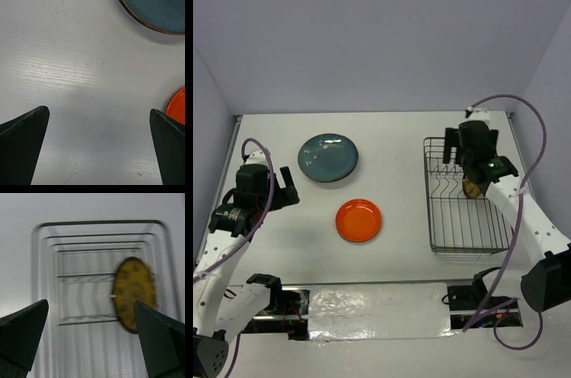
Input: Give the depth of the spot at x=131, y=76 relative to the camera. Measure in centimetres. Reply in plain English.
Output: Looking through the camera, the spot at x=131, y=76 is about 32.9 cm away.
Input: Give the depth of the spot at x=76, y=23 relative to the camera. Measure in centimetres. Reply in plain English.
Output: Looking through the camera, the spot at x=76, y=23 is about 32.0 cm away.
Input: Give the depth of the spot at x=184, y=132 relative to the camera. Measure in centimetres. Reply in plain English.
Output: Looking through the camera, the spot at x=184, y=132 is about 8.9 cm away.
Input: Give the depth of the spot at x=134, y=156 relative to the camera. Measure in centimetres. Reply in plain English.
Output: Looking through the camera, the spot at x=134, y=156 is about 33.2 cm away.
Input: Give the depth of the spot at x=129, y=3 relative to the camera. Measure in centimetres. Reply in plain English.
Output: Looking through the camera, the spot at x=129, y=3 is about 29.0 cm away.
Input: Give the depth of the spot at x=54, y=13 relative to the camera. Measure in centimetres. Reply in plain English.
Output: Looking through the camera, the spot at x=54, y=13 is about 31.7 cm away.
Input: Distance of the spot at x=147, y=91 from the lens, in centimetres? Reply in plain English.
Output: Measured from the camera, the spot at x=147, y=91 is 33.1 cm away.
